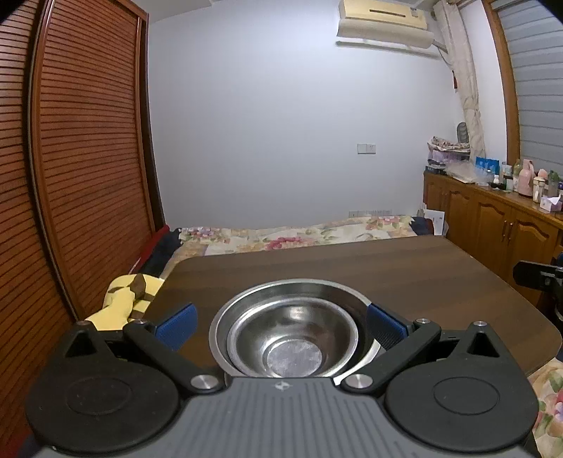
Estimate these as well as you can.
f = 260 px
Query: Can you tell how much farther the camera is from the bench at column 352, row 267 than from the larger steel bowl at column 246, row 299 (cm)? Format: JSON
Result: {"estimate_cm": 21.2}
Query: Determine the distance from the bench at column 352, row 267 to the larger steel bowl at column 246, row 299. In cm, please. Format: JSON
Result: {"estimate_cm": 27.9}
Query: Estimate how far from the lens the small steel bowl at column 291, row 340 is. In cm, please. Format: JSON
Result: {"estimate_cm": 28.2}
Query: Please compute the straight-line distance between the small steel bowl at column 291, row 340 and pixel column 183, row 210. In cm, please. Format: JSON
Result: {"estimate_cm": 228.0}
